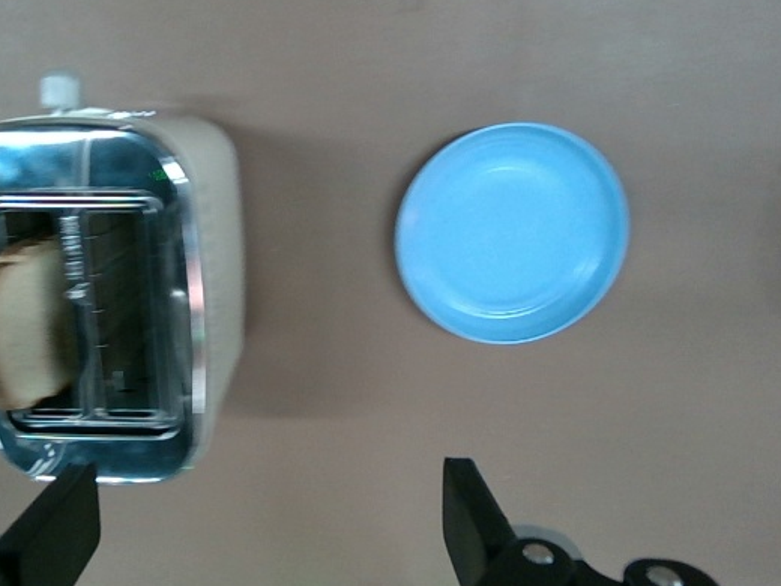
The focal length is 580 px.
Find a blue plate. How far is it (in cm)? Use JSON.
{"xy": [512, 230], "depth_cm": 51.9}
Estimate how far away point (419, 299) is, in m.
0.52
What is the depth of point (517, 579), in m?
0.10
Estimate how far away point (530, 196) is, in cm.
51.1
